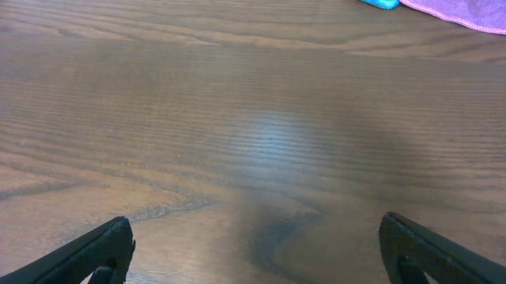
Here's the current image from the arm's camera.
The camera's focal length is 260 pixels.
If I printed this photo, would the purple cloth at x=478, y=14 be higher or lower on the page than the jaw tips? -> higher
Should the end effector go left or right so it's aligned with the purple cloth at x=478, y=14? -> right
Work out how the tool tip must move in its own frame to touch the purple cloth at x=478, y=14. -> right by 25.9 centimetres, up by 8.2 centimetres, forward by 25.6 centimetres
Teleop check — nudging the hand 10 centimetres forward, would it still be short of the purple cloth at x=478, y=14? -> yep
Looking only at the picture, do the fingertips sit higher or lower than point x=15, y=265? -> higher
